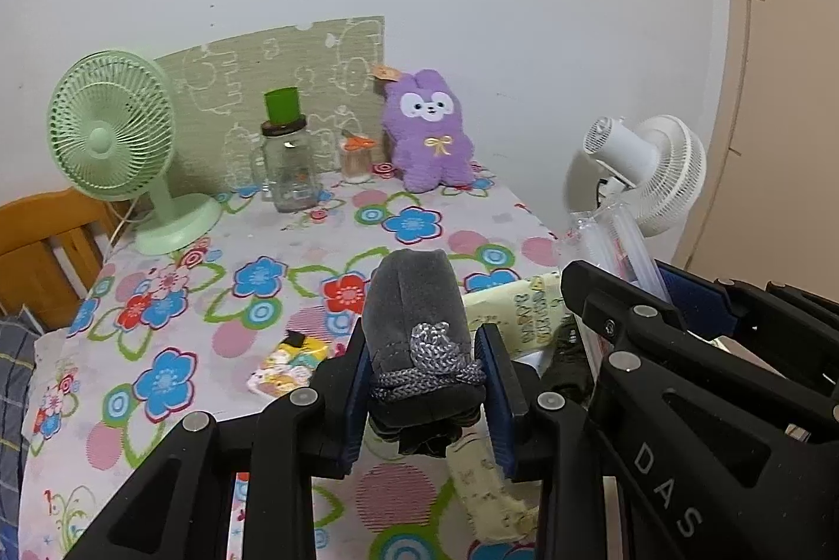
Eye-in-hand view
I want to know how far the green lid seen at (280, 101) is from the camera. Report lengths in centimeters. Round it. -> 46 cm
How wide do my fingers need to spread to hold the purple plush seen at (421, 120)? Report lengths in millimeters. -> 118 mm
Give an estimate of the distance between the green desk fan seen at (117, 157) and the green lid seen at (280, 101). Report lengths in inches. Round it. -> 10 in
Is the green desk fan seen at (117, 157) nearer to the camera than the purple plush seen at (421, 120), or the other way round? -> the green desk fan
